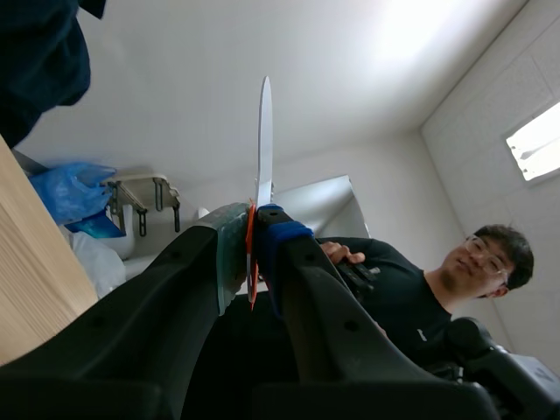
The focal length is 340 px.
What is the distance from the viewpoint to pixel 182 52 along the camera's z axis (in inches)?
51.40

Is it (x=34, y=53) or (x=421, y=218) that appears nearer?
(x=34, y=53)

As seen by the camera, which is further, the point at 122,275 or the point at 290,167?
the point at 290,167

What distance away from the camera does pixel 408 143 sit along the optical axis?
2.65 m

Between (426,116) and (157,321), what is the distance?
8.797 feet

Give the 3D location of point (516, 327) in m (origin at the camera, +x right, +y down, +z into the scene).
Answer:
(1.556, 0.807, 2.276)

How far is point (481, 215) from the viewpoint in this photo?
2254 mm

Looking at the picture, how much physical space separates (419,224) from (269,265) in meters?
2.66

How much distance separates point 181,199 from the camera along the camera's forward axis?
2.56 m

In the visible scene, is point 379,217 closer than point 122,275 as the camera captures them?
No

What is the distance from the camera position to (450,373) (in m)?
0.72

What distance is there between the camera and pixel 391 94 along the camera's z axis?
2.02 metres

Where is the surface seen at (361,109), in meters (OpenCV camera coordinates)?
(0.468, -0.603, 2.102)

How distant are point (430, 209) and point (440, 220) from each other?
4.15 inches

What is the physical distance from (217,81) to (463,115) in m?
1.52

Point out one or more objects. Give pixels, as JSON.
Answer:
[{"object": "thin white plate", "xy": [264, 141]}]

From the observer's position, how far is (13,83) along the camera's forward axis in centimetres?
47.0

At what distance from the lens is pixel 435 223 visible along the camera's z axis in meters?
2.57
